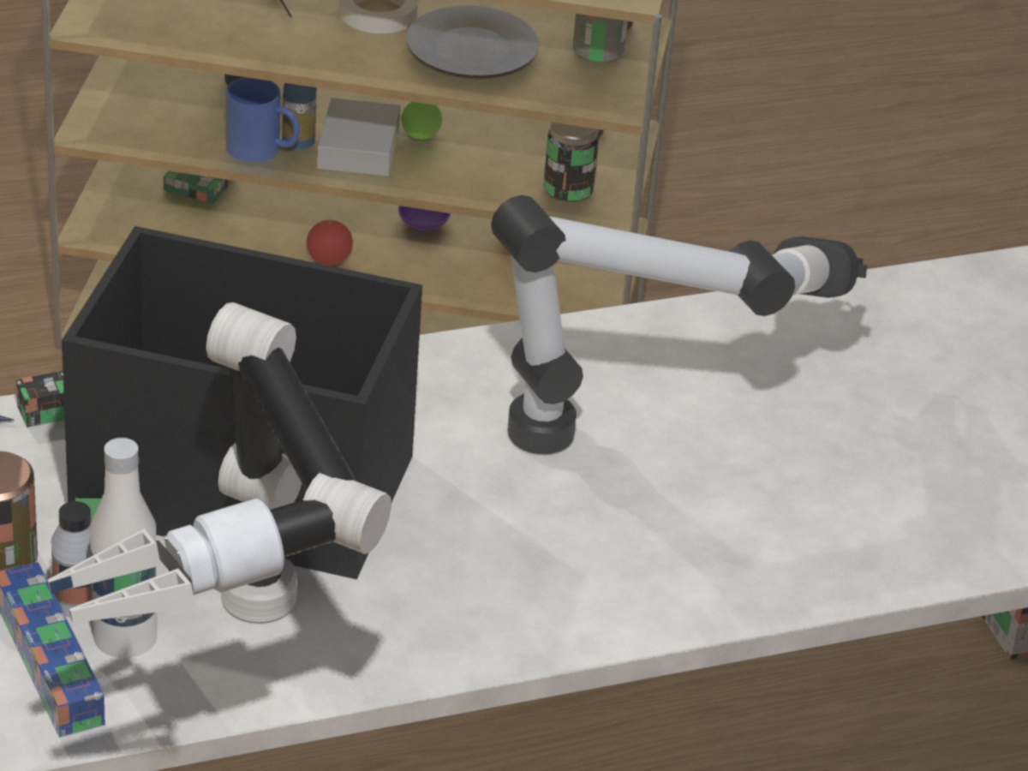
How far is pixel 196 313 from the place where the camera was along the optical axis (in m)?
2.918

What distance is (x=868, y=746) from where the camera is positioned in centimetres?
384.3

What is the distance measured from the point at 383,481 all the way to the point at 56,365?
1631 mm

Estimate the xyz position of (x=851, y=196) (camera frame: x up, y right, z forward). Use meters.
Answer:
(0.320, 0.571, 4.878)

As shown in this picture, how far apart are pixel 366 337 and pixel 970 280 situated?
785mm

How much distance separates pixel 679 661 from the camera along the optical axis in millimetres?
2777

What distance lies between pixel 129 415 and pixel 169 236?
210 mm

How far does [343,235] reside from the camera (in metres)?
4.260

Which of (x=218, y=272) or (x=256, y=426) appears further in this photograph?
(x=218, y=272)

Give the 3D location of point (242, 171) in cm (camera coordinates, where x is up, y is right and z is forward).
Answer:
(30.9, -39.3, 415.6)

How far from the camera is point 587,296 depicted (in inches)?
168.27

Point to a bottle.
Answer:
[110,528]

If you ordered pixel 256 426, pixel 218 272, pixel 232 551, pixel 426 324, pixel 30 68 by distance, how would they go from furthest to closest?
pixel 30 68 > pixel 426 324 > pixel 218 272 > pixel 256 426 > pixel 232 551

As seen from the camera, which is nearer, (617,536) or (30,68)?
(617,536)

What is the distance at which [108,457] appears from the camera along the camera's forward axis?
2585 millimetres

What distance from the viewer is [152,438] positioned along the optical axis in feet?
9.104

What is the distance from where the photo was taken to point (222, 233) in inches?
170.85

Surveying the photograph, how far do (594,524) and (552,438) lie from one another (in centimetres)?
11.7
